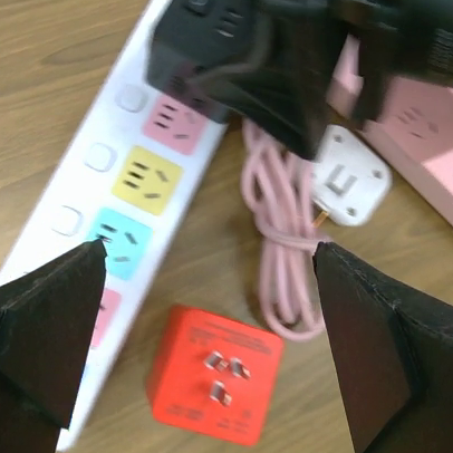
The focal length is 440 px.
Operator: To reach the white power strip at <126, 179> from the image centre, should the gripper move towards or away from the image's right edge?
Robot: Away from
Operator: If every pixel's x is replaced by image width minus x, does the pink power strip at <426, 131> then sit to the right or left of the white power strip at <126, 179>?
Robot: Left
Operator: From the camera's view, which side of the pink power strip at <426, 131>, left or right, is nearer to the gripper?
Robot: Left
